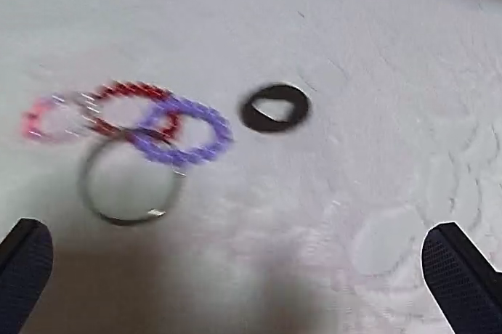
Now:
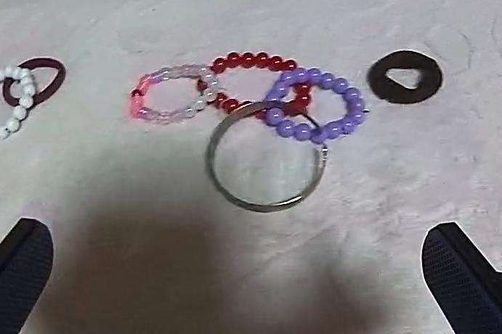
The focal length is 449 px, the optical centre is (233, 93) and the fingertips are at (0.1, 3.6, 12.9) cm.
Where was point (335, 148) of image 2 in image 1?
[196, 172]
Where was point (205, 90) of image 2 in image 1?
[89, 116]
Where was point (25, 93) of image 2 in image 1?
out of view
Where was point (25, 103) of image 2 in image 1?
out of view
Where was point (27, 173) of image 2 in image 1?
out of view
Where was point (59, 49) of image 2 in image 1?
out of view
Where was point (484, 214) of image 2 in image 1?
[333, 238]
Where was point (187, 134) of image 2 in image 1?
[69, 155]
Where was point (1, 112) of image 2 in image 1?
out of view
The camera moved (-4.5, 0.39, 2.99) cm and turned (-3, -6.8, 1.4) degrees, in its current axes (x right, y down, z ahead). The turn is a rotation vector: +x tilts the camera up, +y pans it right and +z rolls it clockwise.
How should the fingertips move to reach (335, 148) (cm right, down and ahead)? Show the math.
Match in image 1: (196, 172)
Lens distortion: small
Without the rotation = (196, 172) rotated by (3, 6.8, -1.4) degrees = (251, 148)
Disparity in x = 251 - 335 = -84 px
Pixels from centre = 251 - 233 = 18 px
Depth = (focal length × move right - pixels from centre × move ahead) / disparity = (449 × (-4.5) - 18 × 2.99) / (-84) = (-2020.5 - 53.82) / (-84) = -2074.32 / (-84) = 24.7 cm
Right of the camera = (x - centre x) × depth / focal length = (335 - 233) × 24.7 / 449 = 5.6 cm
Down from the camera = (y - centre y) × depth / focal length = (148 - 93) × 24.7 / 449 = 3.0 cm
From the fingertips = (right, down, depth) - fingertips = (5.6, 3.0, 24.7) - (0.1, 3.6, 12.9) = (5.5, -0.6, 11.8) cm
Between the fingers? no
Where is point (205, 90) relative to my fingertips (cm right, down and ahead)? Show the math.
Match in image 1: (89, 116)
Lens distortion: too large to triangulate
Estimated depth ≈ 27.4 cm
Right of the camera = (x - centre x) × depth / focal length = (205 - 233) × 27.4 / 449 = -1.7 cm
Down from the camera = (y - centre y) × depth / focal length = (90 - 93) × 27.4 / 449 = -0.2 cm
From the fingertips = (right, down, depth) - fingertips = (-1.7, -0.2, 27.4) - (0.1, 3.6, 12.9) = (-1.8, -3.8, 14.5) cm
Between the fingers? no
